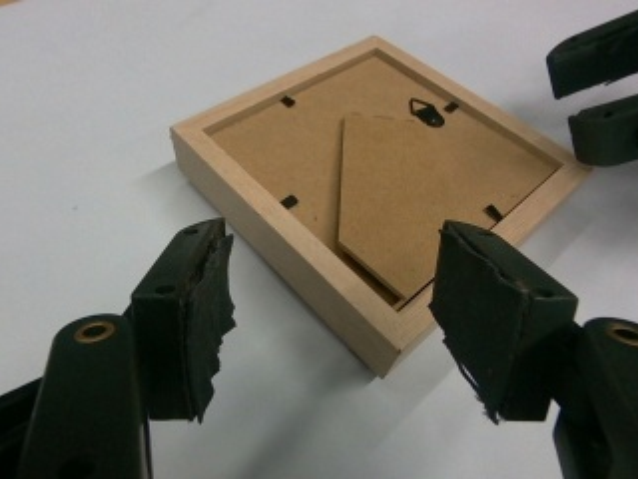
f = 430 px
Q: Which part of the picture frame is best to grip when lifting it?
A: Its solid outer wooden edge
Q: Compute the depth of the spot at (184, 156) in camera coordinates.
A: Roughly 172 millimeters.
Q: I'd like the distance from the camera to the spot at (238, 386).
A: Roughly 142 millimeters from the viewpoint.
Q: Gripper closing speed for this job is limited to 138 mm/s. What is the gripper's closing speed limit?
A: 138 mm/s
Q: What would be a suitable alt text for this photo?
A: A wooden picture frame lies face down on a pale surface, with dark gripper fingers in the foreground.
Q: How much distance separates the camera from the folding easel stand at (409, 188)?
A: Estimated at 159 millimeters.
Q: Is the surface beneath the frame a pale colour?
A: Yes, it is
Q: how far away is the spot at (12, 406) from the folding easel stand at (409, 188)
A: Around 133 millimeters.
